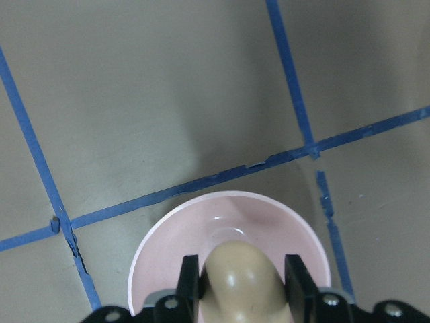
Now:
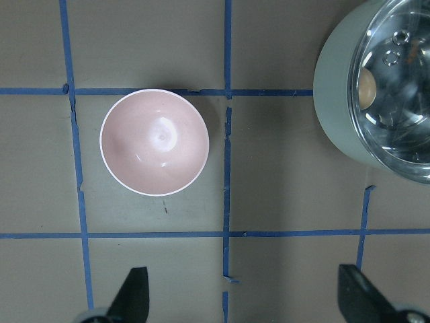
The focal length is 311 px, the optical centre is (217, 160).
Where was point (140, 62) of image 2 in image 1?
[158, 147]
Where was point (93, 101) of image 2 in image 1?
[103, 230]
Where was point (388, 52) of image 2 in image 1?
out of view
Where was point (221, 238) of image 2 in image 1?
out of view
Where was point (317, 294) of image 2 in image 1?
out of view
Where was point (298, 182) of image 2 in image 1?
out of view
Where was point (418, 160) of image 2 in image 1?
out of view
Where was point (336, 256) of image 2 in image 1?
out of view
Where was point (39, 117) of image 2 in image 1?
[29, 279]
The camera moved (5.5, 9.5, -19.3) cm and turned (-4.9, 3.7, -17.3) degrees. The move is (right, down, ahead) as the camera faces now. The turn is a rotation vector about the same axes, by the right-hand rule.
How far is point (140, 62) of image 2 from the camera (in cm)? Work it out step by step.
Same point in image 1: (158, 147)
Lens distortion: small
With the camera's turn undone = (158, 147) rotated by (4.9, -3.7, 17.3) degrees = (147, 100)
Disparity in y = 100 − 62 = 38 px
Pixels from centre = 100 − 160 = -60 px
Depth = (focal length × move down − pixels from centre × move ahead) / disparity = (311 × 9.5 − (-60) × (-19.3)) / 38 = (2954.5 − 1158) / 38 = 1796.5 / 38 = 47.3 cm
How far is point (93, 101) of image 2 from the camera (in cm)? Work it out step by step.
Same point in image 1: (103, 230)
Lens distortion: small
With the camera's turn undone = (103, 230) rotated by (4.9, -3.7, 17.3) degrees = (69, 164)
Disparity in y = 164 − 101 = 63 px
Pixels from centre = 164 − 160 = 4 px
Depth = (focal length × move down − pixels from centre × move ahead) / disparity = (311 × 9.5 − 4 × (-19.3)) / 63 = (2954.5 − (-77.2)) / 63 = 3031.7 / 63 = 48.1 cm
